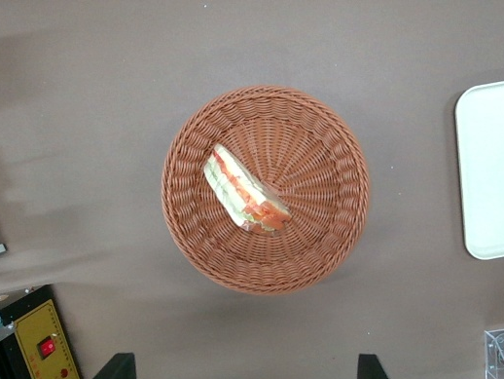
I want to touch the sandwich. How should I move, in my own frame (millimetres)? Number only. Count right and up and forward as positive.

-28, 60, 328

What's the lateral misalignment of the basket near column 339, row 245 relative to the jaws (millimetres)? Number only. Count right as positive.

104

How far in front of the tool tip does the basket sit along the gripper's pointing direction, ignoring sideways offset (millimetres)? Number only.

395

